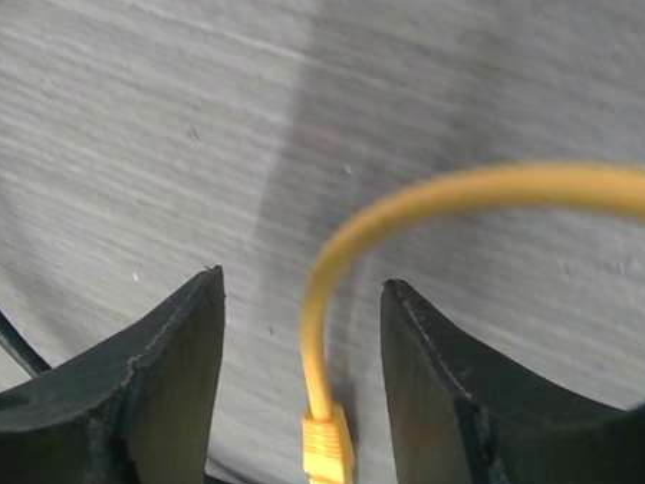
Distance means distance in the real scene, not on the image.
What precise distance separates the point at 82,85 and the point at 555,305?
144 millimetres

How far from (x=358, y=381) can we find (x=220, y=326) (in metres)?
0.055

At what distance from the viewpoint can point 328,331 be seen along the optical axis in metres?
0.181

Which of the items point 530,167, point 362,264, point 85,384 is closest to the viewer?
point 85,384

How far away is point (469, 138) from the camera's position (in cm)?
15.3

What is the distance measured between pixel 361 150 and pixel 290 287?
0.151 ft

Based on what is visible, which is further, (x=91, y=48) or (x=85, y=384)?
(x=91, y=48)

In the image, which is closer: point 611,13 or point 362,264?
point 611,13

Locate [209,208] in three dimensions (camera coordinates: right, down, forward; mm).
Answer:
(-33, -10, 179)

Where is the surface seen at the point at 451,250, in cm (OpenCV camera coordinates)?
(3.4, 0.2, 16.3)

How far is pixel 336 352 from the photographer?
18.3 centimetres

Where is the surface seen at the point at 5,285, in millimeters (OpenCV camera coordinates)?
(-109, 15, 210)

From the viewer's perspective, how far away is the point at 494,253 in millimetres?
161

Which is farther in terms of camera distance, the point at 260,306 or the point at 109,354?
the point at 260,306

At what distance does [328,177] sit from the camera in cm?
16.6

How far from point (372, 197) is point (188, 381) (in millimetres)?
76

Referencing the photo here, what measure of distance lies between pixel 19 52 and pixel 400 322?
0.141 metres

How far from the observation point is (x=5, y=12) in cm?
17.6

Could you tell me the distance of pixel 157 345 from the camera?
0.321ft

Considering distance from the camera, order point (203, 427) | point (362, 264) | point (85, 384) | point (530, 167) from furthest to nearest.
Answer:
point (362, 264) → point (530, 167) → point (203, 427) → point (85, 384)

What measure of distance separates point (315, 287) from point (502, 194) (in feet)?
0.184

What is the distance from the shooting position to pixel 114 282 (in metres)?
0.197

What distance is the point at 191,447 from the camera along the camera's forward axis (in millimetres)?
114
